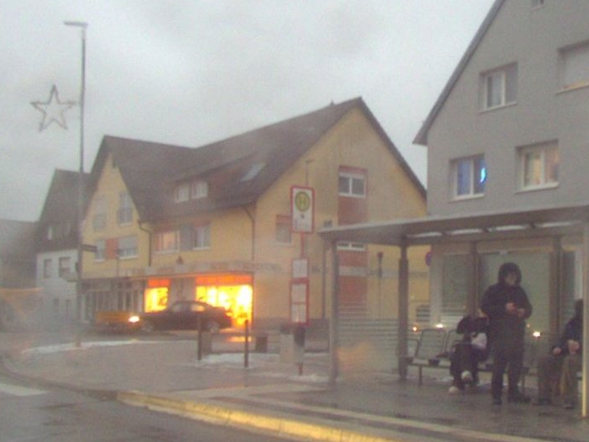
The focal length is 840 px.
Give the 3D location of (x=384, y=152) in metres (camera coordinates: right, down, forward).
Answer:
(5.02, -3.60, 46.46)

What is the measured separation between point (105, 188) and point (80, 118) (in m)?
35.6

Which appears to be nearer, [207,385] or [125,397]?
[125,397]

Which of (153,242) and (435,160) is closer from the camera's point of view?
(435,160)

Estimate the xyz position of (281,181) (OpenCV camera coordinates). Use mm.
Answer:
(-644, -1880, 42366)

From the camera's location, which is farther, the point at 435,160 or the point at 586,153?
the point at 435,160

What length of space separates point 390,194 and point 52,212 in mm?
33027

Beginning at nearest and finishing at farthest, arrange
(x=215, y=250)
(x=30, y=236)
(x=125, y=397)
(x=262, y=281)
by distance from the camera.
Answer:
(x=125, y=397)
(x=262, y=281)
(x=215, y=250)
(x=30, y=236)

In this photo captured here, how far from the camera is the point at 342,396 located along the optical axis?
11.3 meters

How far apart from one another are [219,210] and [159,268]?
8.44m

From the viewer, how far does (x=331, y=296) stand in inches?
493

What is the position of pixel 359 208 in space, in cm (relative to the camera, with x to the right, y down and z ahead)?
(352, -64, 4511)

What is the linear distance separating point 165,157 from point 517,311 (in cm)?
4950

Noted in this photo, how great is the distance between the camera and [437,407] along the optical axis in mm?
10068

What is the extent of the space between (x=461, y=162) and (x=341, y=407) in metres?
20.4

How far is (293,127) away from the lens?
49222 mm

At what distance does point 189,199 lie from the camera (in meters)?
48.1

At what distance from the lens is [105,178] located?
57230mm

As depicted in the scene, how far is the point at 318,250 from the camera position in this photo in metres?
43.3

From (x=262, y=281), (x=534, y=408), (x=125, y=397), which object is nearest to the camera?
(x=534, y=408)

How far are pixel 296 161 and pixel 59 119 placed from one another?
21.3m

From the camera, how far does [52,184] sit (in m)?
68.5

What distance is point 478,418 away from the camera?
29.4 ft
